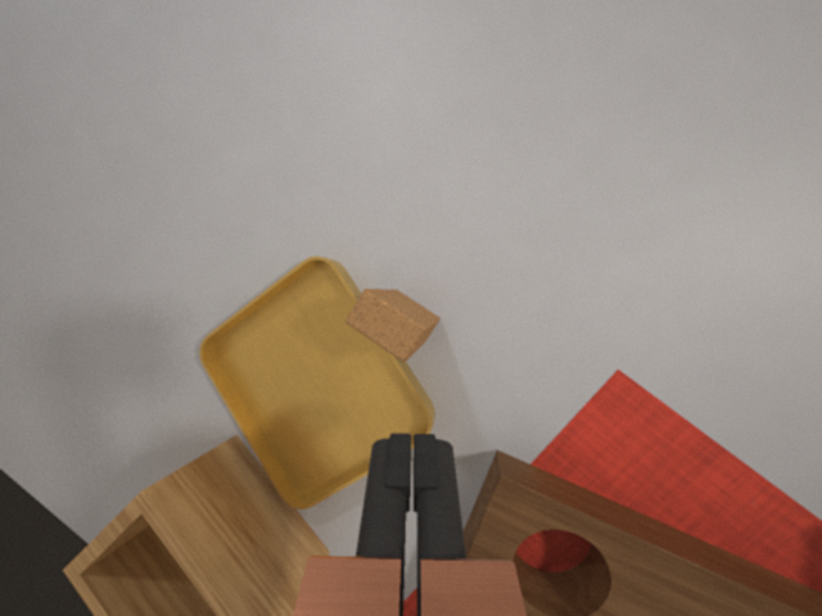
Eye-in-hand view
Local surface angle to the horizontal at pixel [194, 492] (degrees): 90
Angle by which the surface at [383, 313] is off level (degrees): 1
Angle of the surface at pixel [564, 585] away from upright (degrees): 0
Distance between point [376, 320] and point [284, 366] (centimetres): 10.4
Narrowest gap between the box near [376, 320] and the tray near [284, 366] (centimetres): 0.4
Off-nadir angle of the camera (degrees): 12
